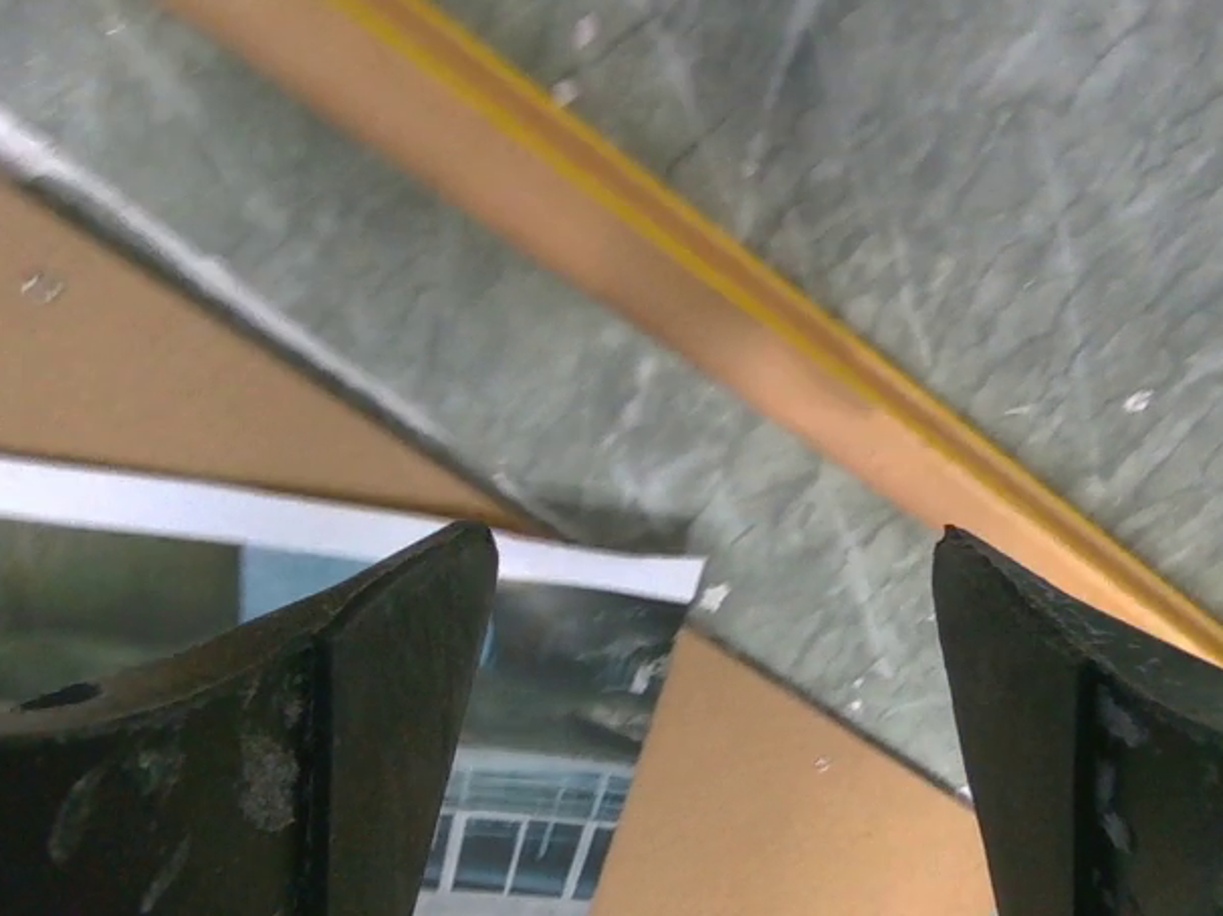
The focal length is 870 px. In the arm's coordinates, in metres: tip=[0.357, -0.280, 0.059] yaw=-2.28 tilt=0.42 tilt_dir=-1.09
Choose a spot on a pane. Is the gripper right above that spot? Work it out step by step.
Pane: at (553, 836)
Going straight down, the gripper lands at: (682, 419)
Error right in the picture: about -0.041 m
Error up in the picture: about -0.132 m
Picture right, in the arm's axes = (cos(yaw), sin(yaw)) = (cos(-2.28), sin(-2.28)) = (-0.651, -0.759)
Picture up, in the arm's axes = (-sin(yaw), cos(yaw)) = (0.759, -0.651)
Move = error right * picture right + error up * picture up = -0.041 * (-0.651, -0.759) + (-0.132) * (0.759, -0.651) = (-0.073, 0.117) m
New position = tip + move = (0.357, -0.280) + (-0.073, 0.117) = (0.284, -0.163) m
Length of the move = sqrt((-0.073)^2 + 0.117^2) = 0.138 m
Lined up (within 0.02 m)? 0.138 >= 0.02, so no
